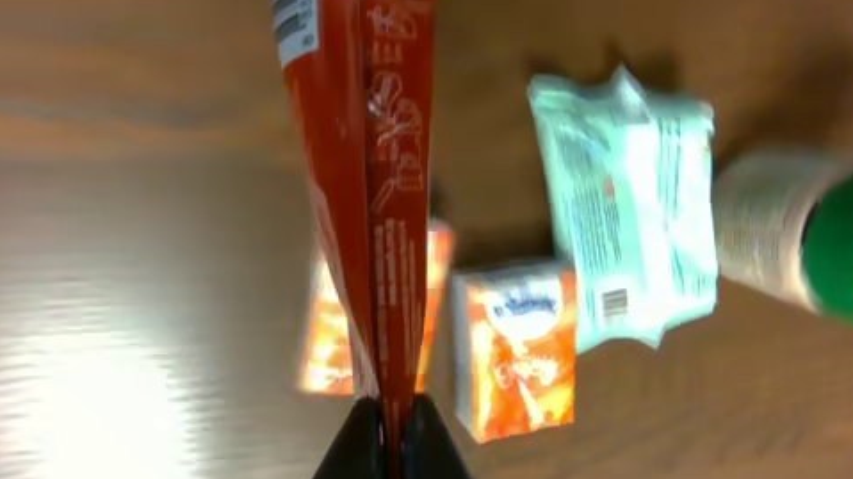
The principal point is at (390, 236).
Relative to the camera, where is the smaller packet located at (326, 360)? Axes are x right, y down, z forward; units are cm. Answer: (-2.6, 5.1, 23.9)
Report the vector from the camera to the package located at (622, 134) as three numbers in cm, with axes x right, y down, z forward. Answer: (9.6, -4.2, 23.9)
